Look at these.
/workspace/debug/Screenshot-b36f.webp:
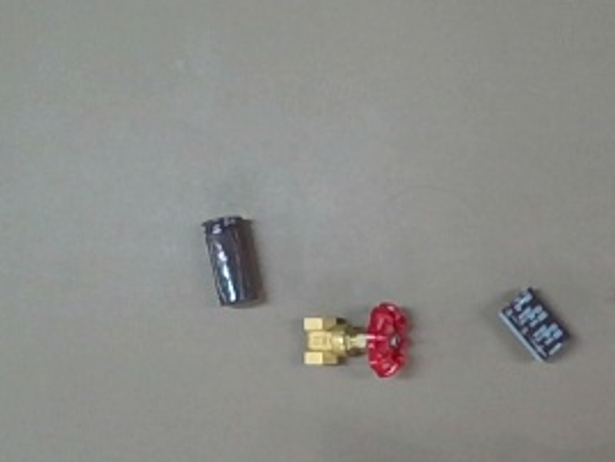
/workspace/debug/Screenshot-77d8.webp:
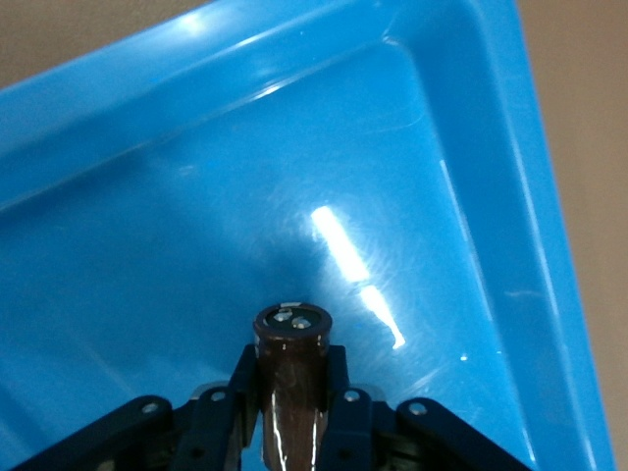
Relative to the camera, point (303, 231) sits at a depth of 0.151 metres.
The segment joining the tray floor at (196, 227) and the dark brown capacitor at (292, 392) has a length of 0.070 metres.
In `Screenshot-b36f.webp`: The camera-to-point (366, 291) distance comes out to 0.649 metres.
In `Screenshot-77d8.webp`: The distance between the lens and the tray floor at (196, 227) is 0.141 metres.
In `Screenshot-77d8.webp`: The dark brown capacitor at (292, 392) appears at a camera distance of 0.135 metres.
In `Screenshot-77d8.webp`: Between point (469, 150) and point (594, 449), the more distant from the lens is point (594, 449).
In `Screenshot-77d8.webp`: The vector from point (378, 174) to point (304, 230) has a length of 0.037 metres.
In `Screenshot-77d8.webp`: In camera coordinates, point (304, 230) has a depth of 0.151 metres.
